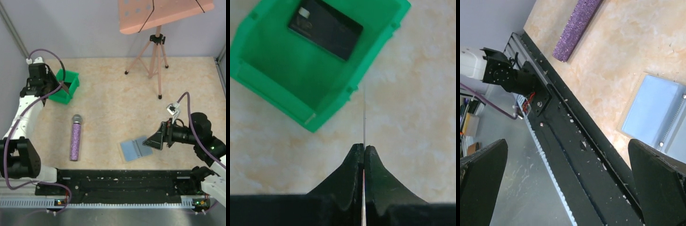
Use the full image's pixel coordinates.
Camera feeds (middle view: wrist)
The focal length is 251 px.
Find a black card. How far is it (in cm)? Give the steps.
Pixel: (325, 25)
Endpoints: (297, 9), (355, 44)
Apparent span = √((355 − 297)² + (44 − 9)²) = 68 px
Real span ≈ 8.4 cm
Distance = focal length × real span ÷ apparent span = 251 × 8.4 ÷ 68 = 31.0 cm
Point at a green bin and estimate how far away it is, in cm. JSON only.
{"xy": [258, 56], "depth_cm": 29.9}
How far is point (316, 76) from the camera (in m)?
0.324
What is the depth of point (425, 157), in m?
0.381
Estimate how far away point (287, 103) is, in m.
0.275
